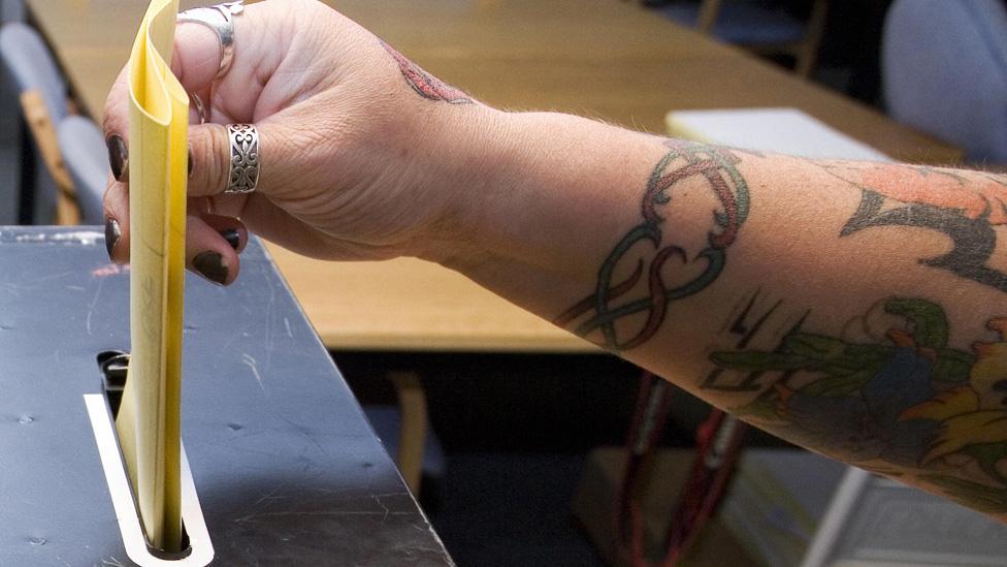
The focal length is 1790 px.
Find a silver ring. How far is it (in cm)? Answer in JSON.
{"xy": [242, 158], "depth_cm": 56.8}
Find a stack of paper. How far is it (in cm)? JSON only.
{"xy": [770, 133], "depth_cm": 126.3}
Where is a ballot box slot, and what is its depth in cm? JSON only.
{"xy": [123, 484], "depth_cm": 51.8}
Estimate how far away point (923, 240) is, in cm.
66.4
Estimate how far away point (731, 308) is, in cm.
66.8
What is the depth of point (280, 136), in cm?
57.9
